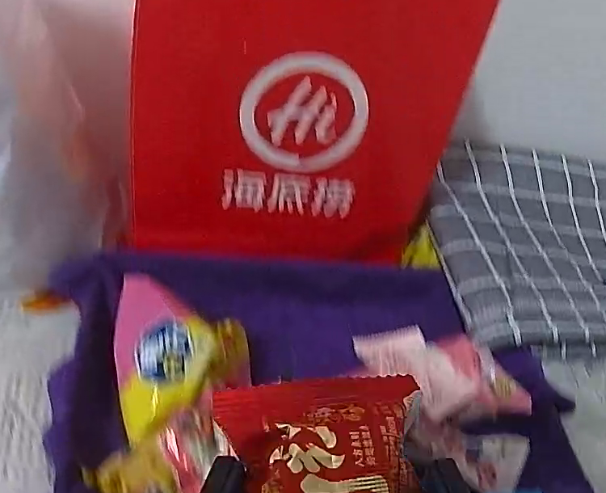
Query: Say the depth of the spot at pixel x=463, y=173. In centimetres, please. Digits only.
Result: 47.5
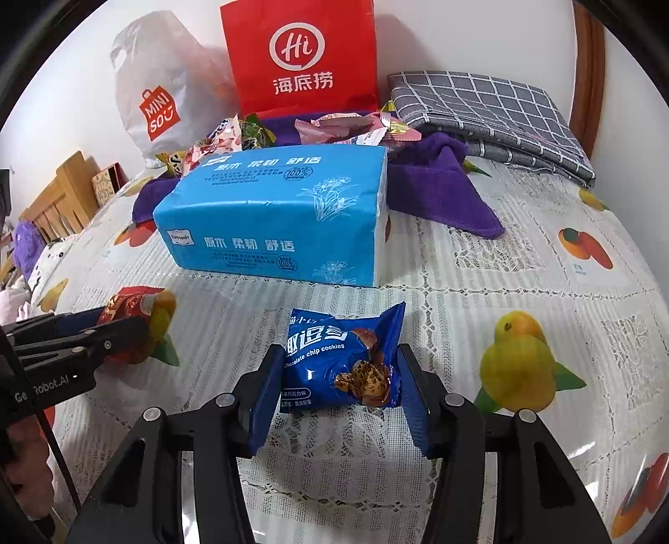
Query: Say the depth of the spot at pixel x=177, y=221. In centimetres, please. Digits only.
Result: 14.2
